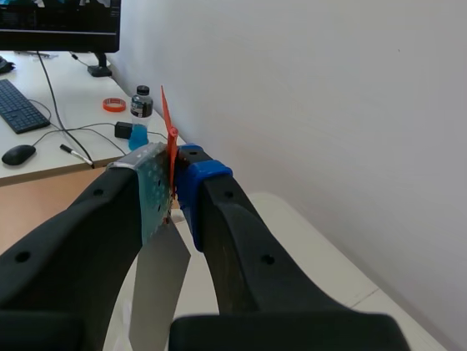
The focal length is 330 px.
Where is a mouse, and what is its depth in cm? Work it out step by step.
Pixel: (17, 155)
Opposite edges: (5, 163), (32, 145)
Span in pixels = sqrt((32 - 5)^2 + (163 - 145)^2) = 32 px
Physical span ≈ 9.3 cm
Depth = focal length * physical span / span in pixels = 330 * 9.3 / 32 = 95.9 cm
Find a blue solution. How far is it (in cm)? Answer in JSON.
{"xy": [139, 131], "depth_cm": 110.8}
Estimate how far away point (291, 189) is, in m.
0.849
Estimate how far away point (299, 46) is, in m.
0.748
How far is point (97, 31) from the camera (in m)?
1.344
